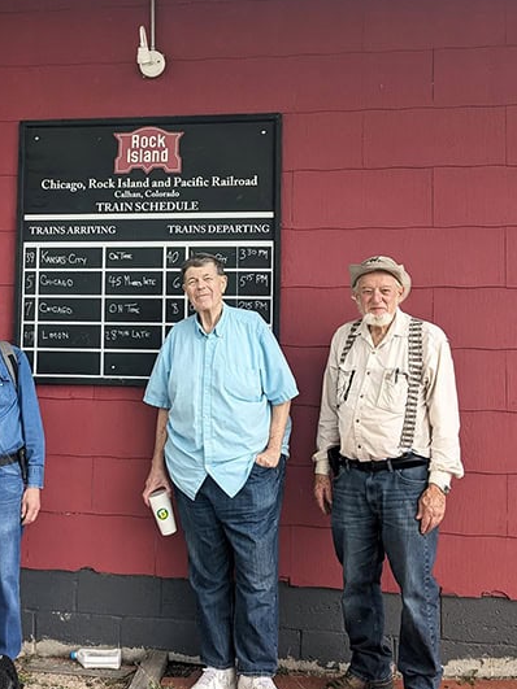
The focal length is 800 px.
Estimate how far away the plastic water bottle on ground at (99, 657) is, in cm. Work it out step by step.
Opposite edges: (70, 657), (122, 659)
Physical size ≈ 21.5 cm
Size in the image = √((122 - 70)² + (659 - 657)²) = 52 px
Distance from the camera = focal length × physical size / size in the image = 800 × 21.5 / 52 = 330.8 cm
